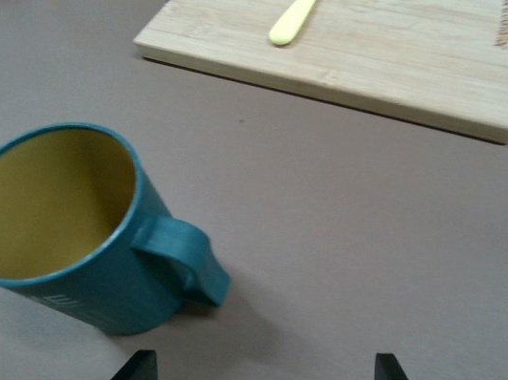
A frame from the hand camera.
<question>Seen through the back of a slide of this image, which side holds the teal cup, right or left?</question>
<answer>right</answer>
<question>If I add a logo on one half, which half keeps it off the teal cup, left or right?</question>
<answer>right</answer>
<question>Moving sideways, through which edge could the cutting board seen at [443, 64] leave the frame only after the longer trip: right or left?</question>
<answer>left</answer>
